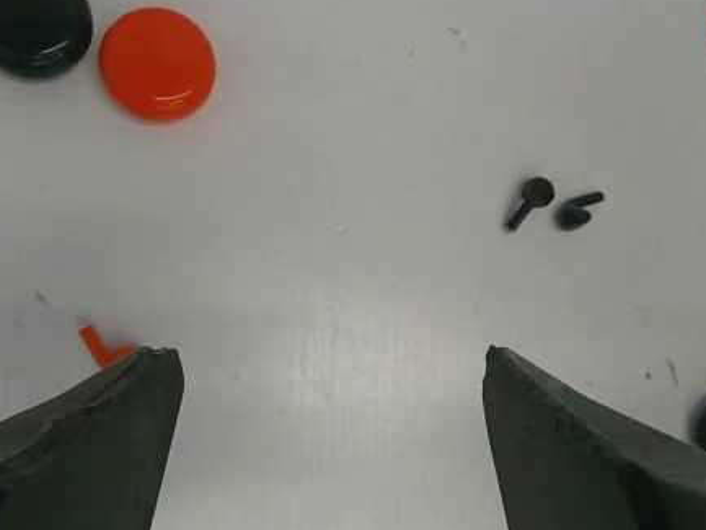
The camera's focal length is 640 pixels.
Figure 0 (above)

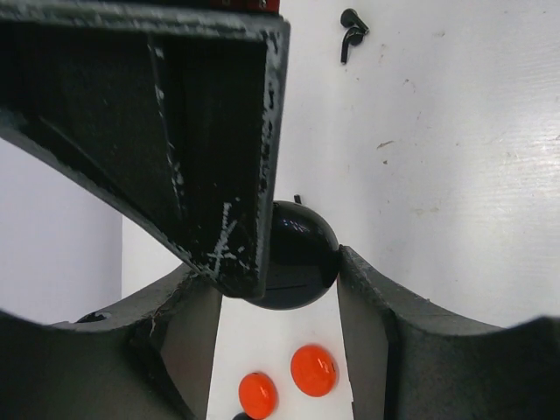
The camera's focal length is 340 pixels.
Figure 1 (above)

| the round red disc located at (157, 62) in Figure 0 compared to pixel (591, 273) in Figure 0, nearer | the round red disc located at (157, 62) in Figure 0 |
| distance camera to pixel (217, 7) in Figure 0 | 30 cm |
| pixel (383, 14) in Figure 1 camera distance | 31 cm |
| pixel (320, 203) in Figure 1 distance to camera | 35 cm |
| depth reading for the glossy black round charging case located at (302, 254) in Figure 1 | 13 cm |
